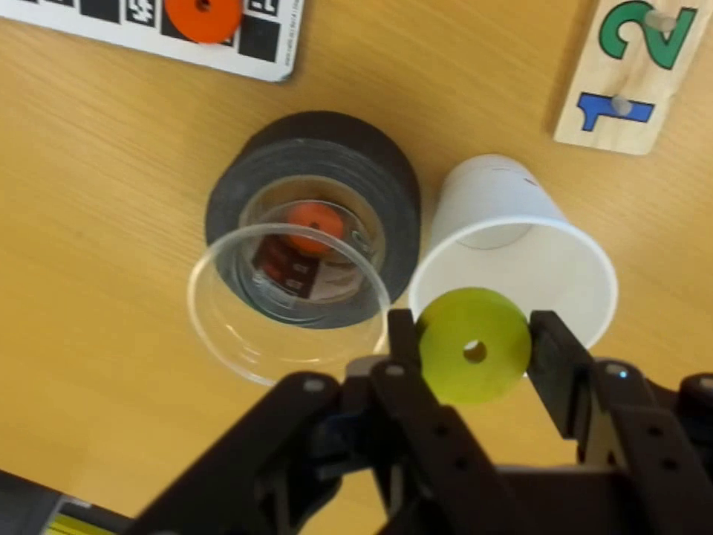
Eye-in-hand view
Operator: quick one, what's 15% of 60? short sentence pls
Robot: 15% of 60 is 9.
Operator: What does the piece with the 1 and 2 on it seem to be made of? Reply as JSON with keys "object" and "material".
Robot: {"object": "number piece", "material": "wood"}
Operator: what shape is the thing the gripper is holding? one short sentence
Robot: It's a round disc with a small hole in the middle.
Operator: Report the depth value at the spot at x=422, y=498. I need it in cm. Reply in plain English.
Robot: From the lens, the spot at x=422, y=498 is about 8.5 centimetres away.
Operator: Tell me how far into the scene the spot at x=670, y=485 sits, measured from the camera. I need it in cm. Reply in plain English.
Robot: The spot at x=670, y=485 lies at roughly 8.1 centimetres from the camera.
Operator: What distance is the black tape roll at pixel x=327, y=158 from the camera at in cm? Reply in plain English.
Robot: The z-distance from the camera to the black tape roll at pixel x=327, y=158 is 27.4 centimetres.
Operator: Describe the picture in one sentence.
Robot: A black gripper holds a yellow-green disc over a wooden table with a white cup, a clear plastic cup, a dark roll of tape, a wooden number piece and part of a black-and-white board with an orange disc on it.
